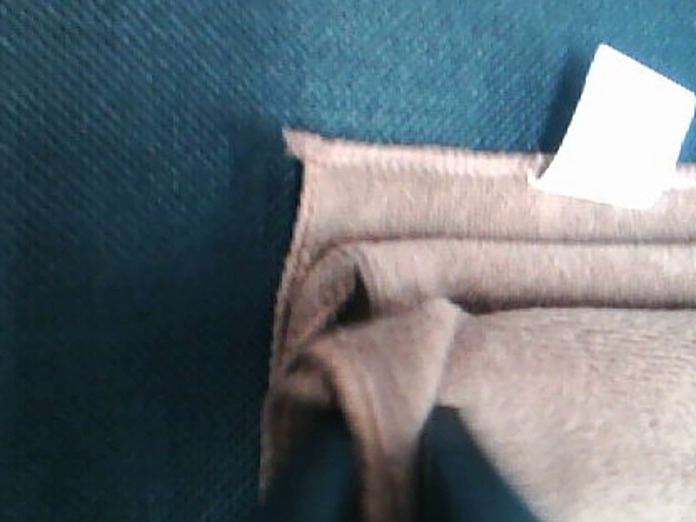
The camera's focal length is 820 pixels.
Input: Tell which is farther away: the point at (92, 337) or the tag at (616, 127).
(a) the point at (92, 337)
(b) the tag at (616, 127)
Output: (b) the tag at (616, 127)
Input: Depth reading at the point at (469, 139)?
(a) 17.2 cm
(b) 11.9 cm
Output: (a) 17.2 cm
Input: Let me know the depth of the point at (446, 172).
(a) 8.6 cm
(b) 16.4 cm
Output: (b) 16.4 cm
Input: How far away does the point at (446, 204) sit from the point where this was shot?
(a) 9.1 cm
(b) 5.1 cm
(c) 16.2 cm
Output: (c) 16.2 cm
